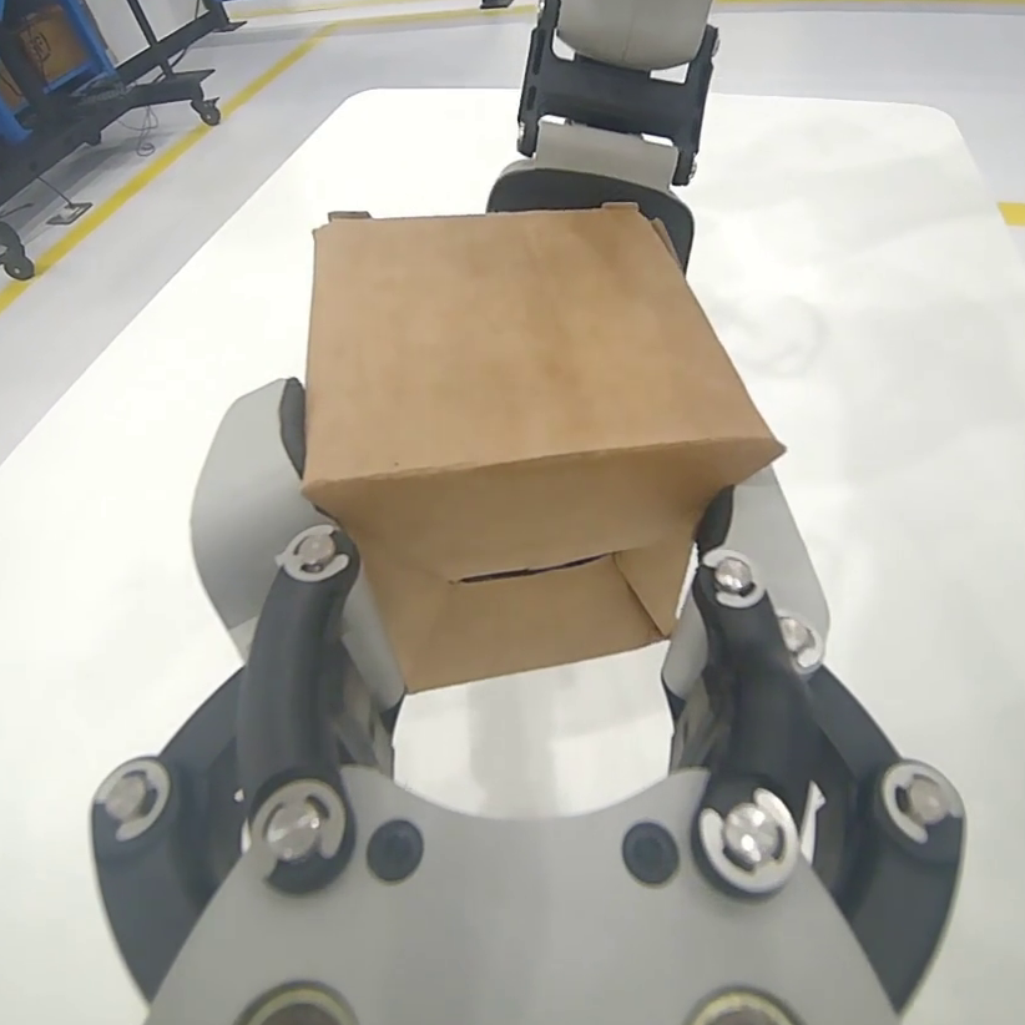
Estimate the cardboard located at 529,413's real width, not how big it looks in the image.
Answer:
7.7 cm
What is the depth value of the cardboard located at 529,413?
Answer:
10.0 cm
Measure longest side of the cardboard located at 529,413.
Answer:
11.2 cm
